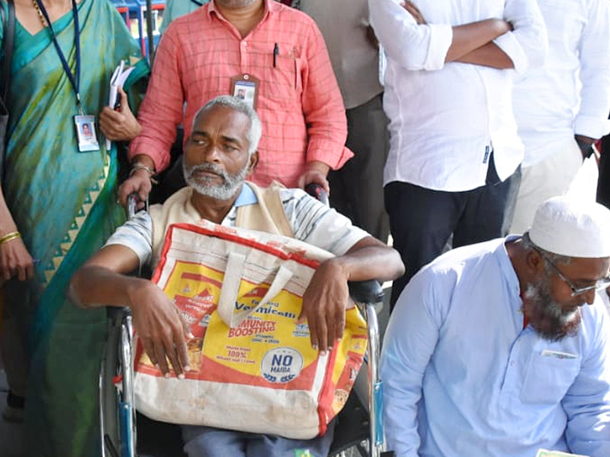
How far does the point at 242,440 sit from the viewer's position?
2138 millimetres

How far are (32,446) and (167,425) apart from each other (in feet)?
2.53

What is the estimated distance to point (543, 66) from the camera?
11.2 ft

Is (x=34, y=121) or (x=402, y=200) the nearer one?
(x=34, y=121)

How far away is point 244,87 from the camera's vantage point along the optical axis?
2.77 m

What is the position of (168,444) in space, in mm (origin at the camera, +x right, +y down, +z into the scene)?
(-333, 527, 2193)

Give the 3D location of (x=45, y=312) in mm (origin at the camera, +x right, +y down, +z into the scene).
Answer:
(-784, 254, 2706)

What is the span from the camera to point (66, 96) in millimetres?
2631

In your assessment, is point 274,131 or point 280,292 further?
point 274,131

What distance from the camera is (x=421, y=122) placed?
3058mm

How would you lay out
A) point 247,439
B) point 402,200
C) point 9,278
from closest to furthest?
point 247,439, point 9,278, point 402,200

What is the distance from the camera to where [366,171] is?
366 centimetres

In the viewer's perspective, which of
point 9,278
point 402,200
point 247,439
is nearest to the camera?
point 247,439

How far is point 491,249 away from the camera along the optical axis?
2344 mm

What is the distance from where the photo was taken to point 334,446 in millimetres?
2196

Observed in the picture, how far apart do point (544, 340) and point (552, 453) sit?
0.27 meters

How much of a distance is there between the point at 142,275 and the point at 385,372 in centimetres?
69

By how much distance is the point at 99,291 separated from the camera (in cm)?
212

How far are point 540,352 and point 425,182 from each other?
932 millimetres

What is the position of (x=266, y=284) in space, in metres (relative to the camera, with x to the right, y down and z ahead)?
(-0.10, 0.14, 2.21)

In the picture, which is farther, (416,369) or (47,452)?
(47,452)

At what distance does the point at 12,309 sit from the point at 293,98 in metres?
1.15

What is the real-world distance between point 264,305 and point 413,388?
1.53ft
